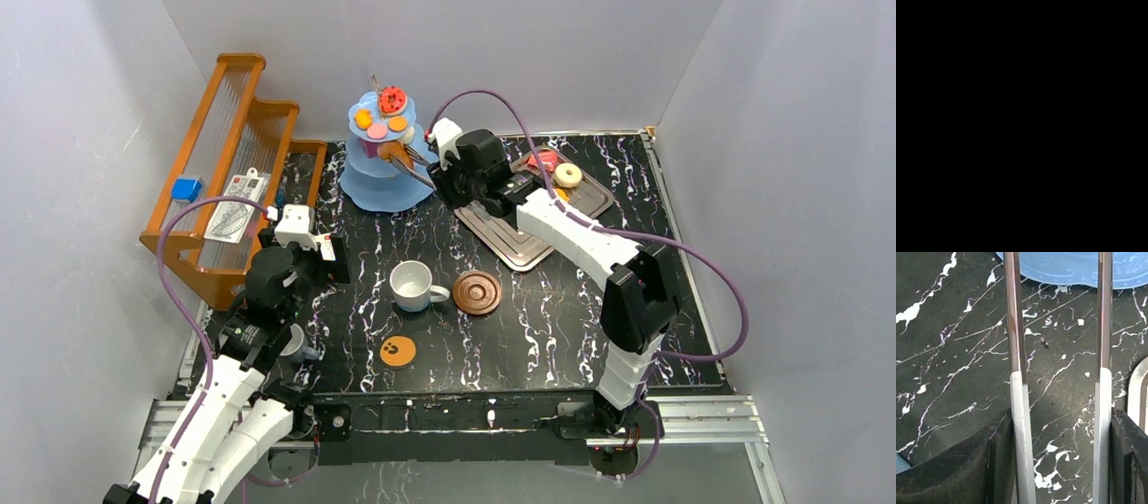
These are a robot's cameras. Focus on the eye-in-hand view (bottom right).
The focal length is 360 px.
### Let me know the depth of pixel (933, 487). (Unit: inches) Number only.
2.8

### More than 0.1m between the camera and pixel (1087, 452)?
Yes

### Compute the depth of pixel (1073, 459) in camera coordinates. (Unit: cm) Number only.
32.0

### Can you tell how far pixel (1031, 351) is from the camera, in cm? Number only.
32.9

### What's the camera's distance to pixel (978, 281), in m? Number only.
0.337

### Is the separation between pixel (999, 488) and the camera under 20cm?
Yes

